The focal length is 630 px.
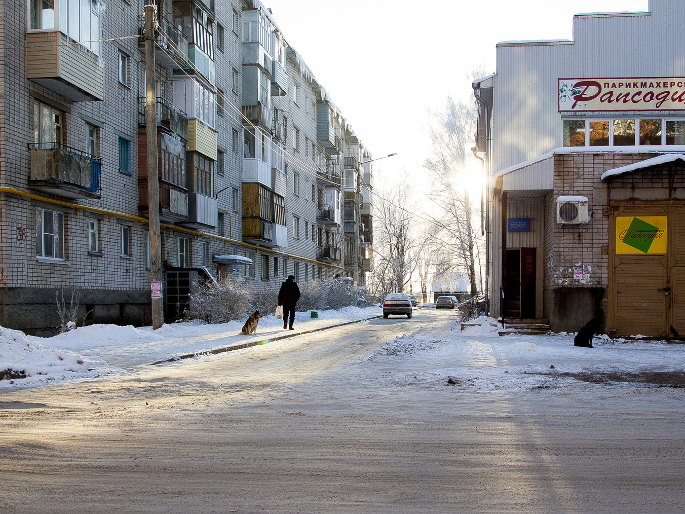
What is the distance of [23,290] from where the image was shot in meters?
16.7

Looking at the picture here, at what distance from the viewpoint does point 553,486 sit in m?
4.56

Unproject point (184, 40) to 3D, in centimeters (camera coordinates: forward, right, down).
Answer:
(2617, -652, -894)

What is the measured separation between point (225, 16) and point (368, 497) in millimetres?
32343

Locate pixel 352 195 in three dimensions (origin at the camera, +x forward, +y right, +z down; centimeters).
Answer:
(6038, 96, -585)

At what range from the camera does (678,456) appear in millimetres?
5364

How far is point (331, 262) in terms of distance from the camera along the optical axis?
53452 millimetres

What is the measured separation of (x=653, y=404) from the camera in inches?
311

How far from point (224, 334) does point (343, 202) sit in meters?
41.5

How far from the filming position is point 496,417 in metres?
7.11

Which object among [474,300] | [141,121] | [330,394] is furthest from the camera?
[474,300]

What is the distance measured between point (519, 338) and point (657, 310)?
3.66 m

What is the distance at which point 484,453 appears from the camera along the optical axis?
5.50 meters

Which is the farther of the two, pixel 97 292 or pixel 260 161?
pixel 260 161

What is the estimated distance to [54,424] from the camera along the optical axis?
22.6 feet

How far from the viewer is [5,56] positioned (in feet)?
53.9

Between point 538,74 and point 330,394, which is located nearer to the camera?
point 330,394

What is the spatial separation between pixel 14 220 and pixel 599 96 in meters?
17.5

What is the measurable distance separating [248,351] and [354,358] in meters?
3.31

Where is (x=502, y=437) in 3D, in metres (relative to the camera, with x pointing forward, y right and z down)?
(6.09, 1.56, 1.75)

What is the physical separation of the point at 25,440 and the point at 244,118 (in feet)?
97.2

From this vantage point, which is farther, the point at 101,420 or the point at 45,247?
the point at 45,247

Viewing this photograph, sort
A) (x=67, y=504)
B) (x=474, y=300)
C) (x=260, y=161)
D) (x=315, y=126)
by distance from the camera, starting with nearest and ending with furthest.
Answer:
(x=67, y=504) < (x=474, y=300) < (x=260, y=161) < (x=315, y=126)
